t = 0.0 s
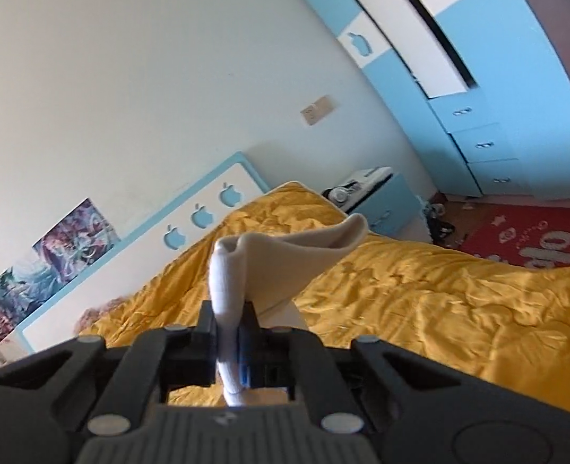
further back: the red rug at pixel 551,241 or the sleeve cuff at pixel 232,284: red rug
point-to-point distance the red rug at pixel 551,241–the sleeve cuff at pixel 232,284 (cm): 159
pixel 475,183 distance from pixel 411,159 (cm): 46
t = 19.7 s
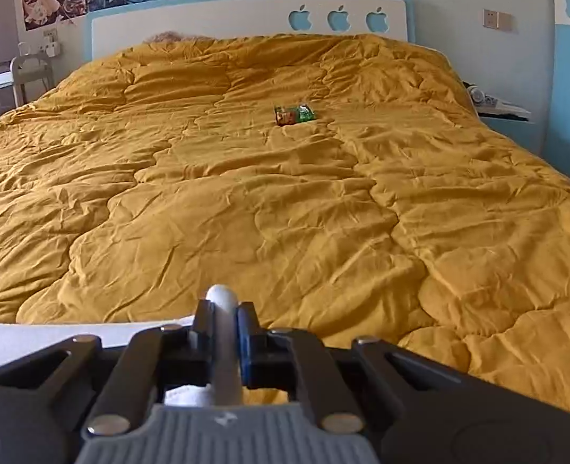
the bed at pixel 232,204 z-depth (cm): 45
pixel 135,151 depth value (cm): 72
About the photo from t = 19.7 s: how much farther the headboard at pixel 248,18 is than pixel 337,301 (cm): 129
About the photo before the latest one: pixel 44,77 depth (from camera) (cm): 173
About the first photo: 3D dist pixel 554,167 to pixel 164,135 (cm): 182
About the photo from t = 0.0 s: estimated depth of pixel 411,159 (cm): 221
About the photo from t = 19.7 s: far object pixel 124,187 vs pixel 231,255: pixel 124,187
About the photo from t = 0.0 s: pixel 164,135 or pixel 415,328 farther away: pixel 164,135
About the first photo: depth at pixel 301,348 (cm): 9
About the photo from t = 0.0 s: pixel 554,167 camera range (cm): 130
